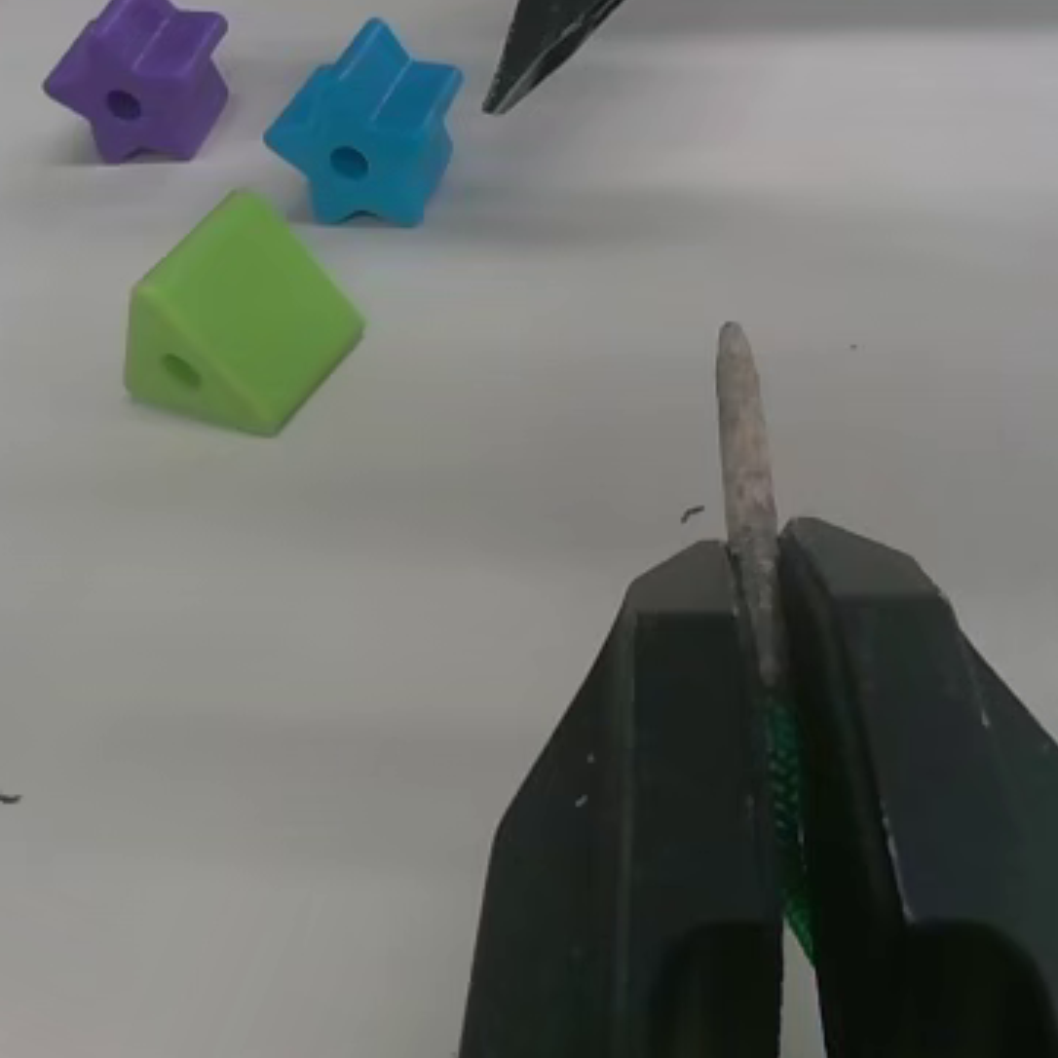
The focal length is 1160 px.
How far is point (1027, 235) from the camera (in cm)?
21.5
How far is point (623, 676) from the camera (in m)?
0.073
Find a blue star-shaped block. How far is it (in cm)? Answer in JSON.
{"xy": [360, 130], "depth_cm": 22.0}
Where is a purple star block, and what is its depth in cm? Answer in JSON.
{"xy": [135, 74], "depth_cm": 24.7}
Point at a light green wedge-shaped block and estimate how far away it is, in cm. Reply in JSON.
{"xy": [238, 328], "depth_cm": 19.1}
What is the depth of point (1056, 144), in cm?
23.6
